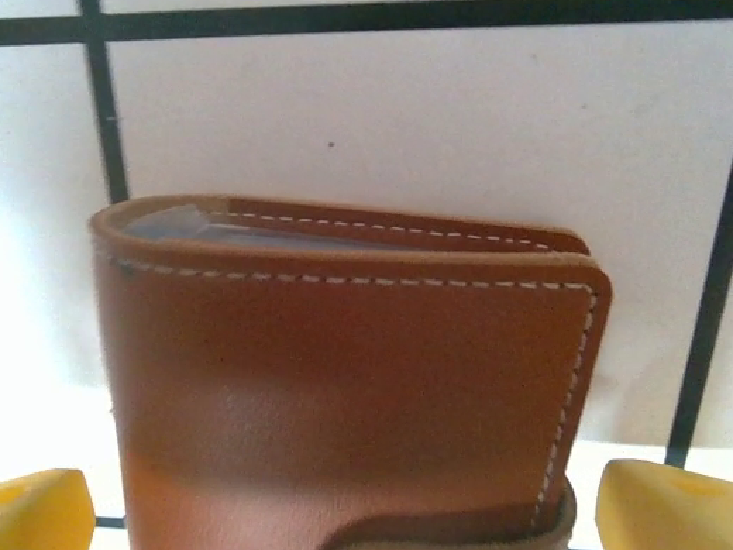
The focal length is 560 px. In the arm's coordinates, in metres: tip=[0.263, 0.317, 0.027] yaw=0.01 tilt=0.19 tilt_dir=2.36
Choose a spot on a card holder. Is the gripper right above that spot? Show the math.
Card holder: at (344, 411)
Where the gripper would land: (341, 495)
Gap right in the picture ≈ 0.002 m
Gap up in the picture ≈ 0.023 m
Picture right, in the arm's axes = (cos(yaw), sin(yaw)) = (cos(0.01), sin(0.01)) = (1.000, 0.010)
Picture up, in the arm's axes = (-sin(yaw), cos(yaw)) = (-0.010, 1.000)
Move = gap right * picture right + gap up * picture up = 0.002 * (1.000, 0.010) + 0.023 * (-0.010, 1.000) = (0.002, 0.023) m
Target = tip + move = (0.263, 0.317) + (0.002, 0.023) = (0.265, 0.340) m
Distance to move = sqrt(0.002^2 + 0.023^2) = 0.023 m
Lined up (within 0.02 m)? 0.023 >= 0.02, so no
